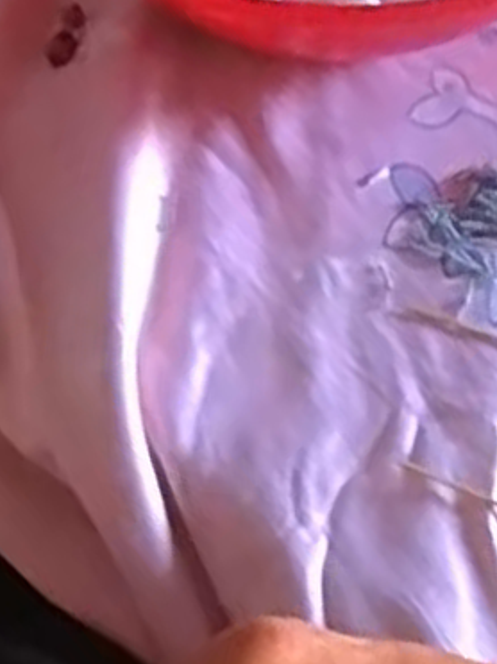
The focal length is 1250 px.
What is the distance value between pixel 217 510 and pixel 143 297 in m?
0.085

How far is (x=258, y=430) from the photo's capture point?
0.423 metres

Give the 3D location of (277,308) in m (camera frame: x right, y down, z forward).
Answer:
(0.011, -0.008, 0.450)

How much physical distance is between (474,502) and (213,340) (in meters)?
0.108

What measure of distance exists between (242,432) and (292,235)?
3.30 inches

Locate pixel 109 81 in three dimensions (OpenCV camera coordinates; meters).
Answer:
(-0.054, -0.099, 0.500)

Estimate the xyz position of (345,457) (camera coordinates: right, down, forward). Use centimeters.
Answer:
(3.3, 4.2, 41.6)

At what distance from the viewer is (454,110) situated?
496 mm

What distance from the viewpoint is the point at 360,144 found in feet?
1.600

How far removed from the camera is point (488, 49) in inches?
20.28

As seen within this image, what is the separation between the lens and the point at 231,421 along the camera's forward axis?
426 mm

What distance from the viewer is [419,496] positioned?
1.336 feet

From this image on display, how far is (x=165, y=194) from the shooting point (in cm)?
47.6

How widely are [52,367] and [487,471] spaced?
0.496 ft

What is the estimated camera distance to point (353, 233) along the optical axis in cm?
46.5

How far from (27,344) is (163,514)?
0.260ft

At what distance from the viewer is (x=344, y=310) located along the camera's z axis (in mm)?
449
